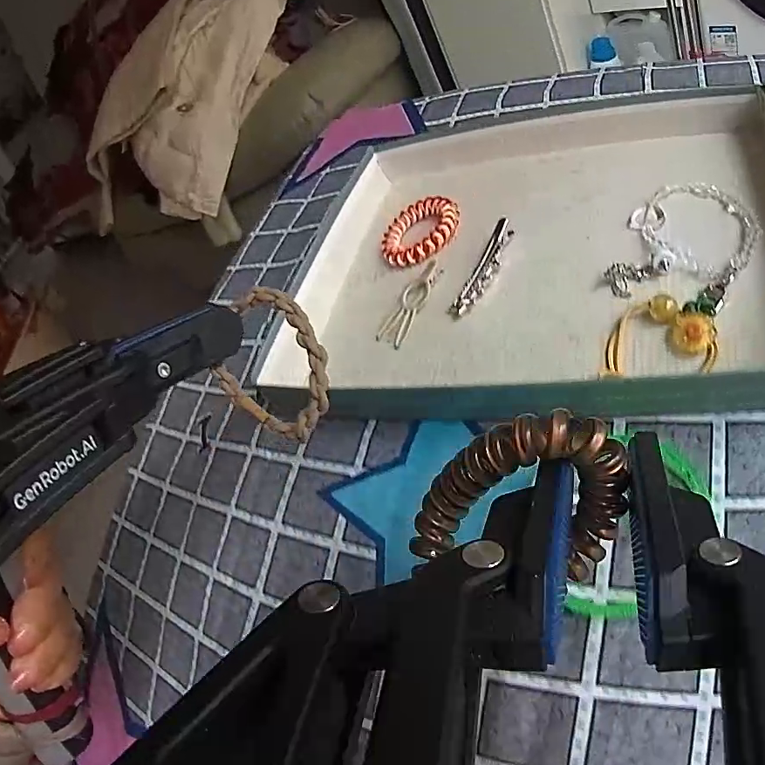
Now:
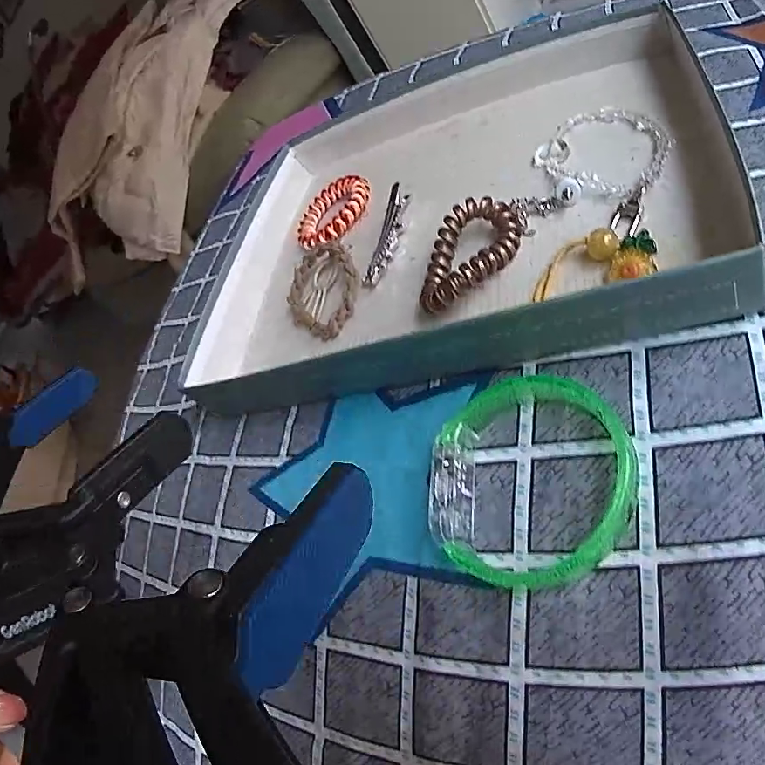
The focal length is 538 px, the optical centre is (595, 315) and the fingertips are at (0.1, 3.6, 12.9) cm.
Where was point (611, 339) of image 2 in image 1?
[696, 410]
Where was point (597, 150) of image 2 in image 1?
[690, 224]
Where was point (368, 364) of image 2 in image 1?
[463, 398]
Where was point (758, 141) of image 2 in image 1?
out of view
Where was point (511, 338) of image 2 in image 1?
[613, 398]
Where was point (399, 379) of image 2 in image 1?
[492, 415]
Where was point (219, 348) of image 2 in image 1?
[294, 349]
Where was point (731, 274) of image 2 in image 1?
out of view
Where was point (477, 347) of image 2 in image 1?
[574, 401]
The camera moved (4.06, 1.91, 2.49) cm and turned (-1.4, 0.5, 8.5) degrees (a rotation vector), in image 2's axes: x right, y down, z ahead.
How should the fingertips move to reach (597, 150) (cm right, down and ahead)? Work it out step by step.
In image 1: (690, 224)
Lens distortion: small
Corrected for the turn = (690, 224) rotated by (1.4, -0.5, -8.5) degrees = (670, 198)
Parallax in x = 670 - 597 = 73 px
Pixels from centre = 670 - 595 = 75 px
Depth = (focal length · move right - pixels from centre · move ahead) / parallax = (538 · 4.06 - 75 · 2.49) / 73 = (2184.28 - 186.75) / 73 = 1997.53 / 73 = 27.4 cm
Right of the camera ≈ 0.1 cm
Down from the camera ≈ -8.7 cm
From the fingertips = (right, down, depth) - fingertips = (0.1, -8.7, 27.4) - (0.1, 3.6, 12.9) = (0.0, -12.3, 14.5) cm
Would the fingertips close on that exact spot? no
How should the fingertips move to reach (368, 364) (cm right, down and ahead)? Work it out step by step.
In image 1: (463, 398)
Lens distortion: too large to triangulate
Depth by eye ≈ 20.1 cm
Right of the camera ≈ -9.1 cm
Down from the camera ≈ 1.9 cm
From the fingertips = (right, down, depth) - fingertips = (-9.1, 1.9, 20.1) - (0.1, 3.6, 12.9) = (-9.2, -1.7, 7.2) cm
Would the fingertips close on that exact spot? no
